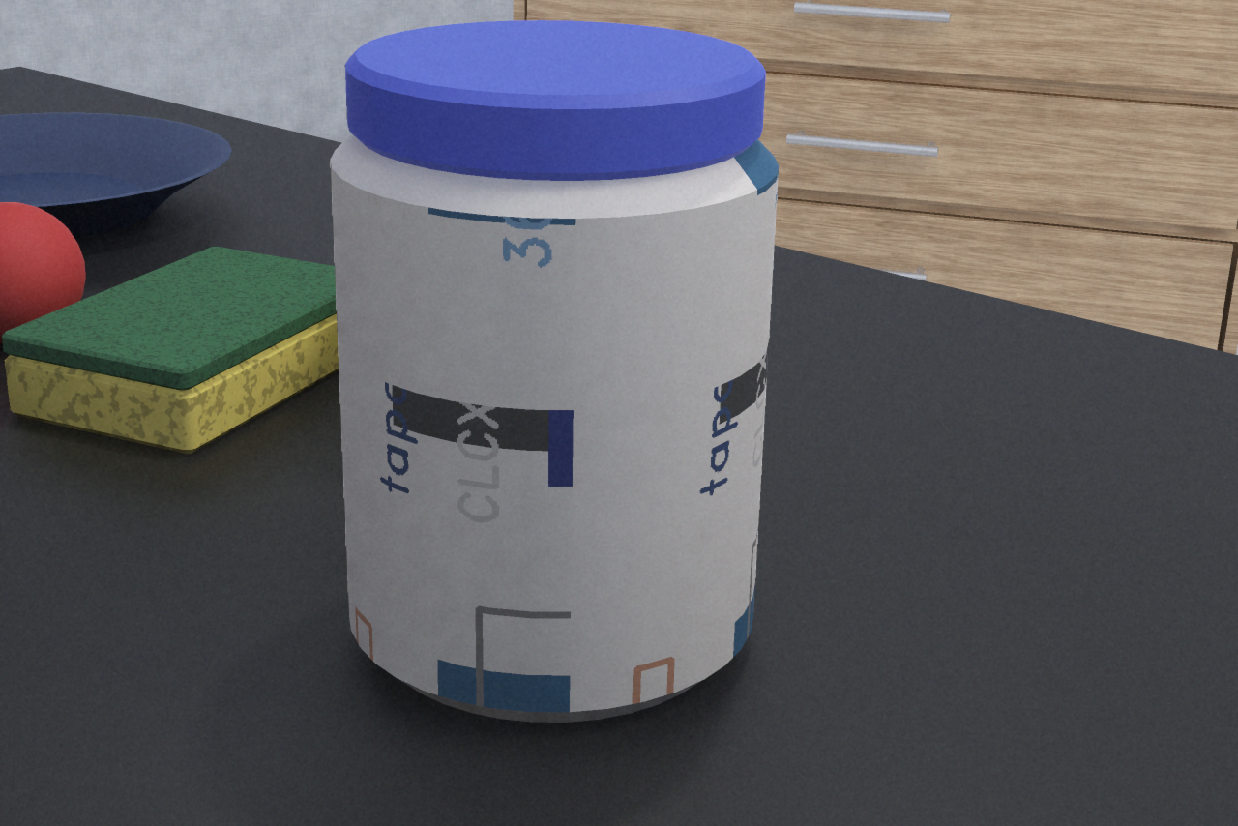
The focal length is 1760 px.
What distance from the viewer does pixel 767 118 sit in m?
1.926

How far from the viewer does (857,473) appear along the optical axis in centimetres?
45.8

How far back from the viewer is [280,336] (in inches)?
19.11

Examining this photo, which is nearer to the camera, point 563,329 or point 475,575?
point 563,329

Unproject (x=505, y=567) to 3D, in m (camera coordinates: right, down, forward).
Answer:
(-0.021, 0.029, 0.324)

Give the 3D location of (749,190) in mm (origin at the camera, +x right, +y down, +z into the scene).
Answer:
(24, -40, 317)

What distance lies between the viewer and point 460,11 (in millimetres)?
3980

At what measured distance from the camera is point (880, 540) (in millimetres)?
422

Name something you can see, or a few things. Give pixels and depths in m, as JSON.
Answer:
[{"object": "sponge", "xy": [179, 349], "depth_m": 0.464}]

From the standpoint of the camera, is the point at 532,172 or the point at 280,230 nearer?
the point at 532,172

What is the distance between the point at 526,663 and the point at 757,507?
0.059m

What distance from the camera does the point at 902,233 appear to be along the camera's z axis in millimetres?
1927

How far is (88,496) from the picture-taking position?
0.435 meters

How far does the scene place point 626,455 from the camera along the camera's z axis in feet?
1.043

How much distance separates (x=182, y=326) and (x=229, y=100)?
11.346 ft

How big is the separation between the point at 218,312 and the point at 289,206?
0.203m

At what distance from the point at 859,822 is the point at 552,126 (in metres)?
0.134

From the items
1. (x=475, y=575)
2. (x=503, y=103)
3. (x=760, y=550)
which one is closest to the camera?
(x=503, y=103)
